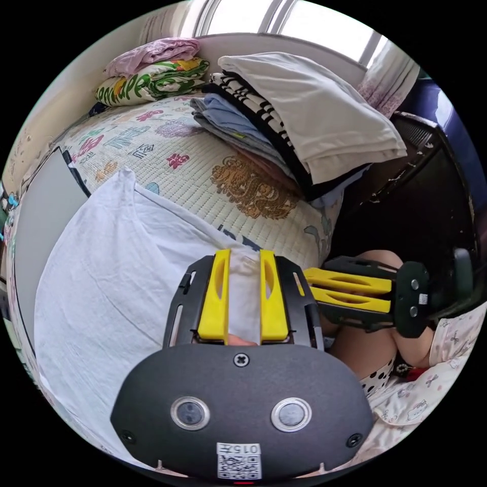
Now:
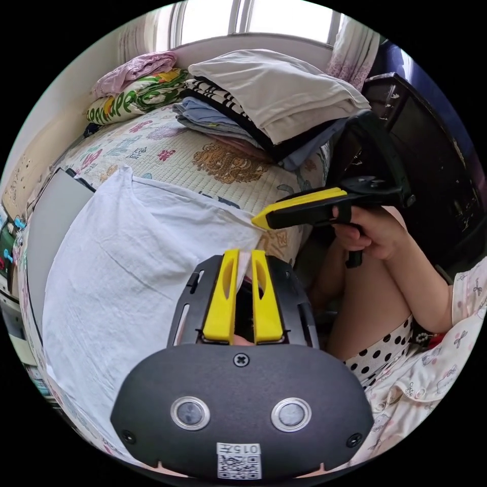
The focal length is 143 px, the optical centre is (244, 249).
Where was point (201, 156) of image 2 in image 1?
[221, 173]
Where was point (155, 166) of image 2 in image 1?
[164, 174]
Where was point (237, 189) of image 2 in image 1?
[263, 228]
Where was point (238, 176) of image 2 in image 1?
[265, 210]
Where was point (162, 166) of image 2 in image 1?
[172, 175]
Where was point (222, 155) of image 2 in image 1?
[246, 177]
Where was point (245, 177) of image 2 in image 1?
[272, 213]
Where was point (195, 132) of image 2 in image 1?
[213, 137]
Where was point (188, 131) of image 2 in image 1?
[205, 133]
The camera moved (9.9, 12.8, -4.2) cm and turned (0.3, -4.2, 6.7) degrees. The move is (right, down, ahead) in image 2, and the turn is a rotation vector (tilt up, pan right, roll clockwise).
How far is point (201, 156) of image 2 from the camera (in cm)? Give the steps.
In image 1: (221, 173)
Lens distortion: too large to triangulate
Depth by eye ~ 49.0 cm
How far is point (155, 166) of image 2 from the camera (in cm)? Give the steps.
In image 1: (164, 174)
Lens distortion: too large to triangulate
Depth by eye ~ 46.6 cm
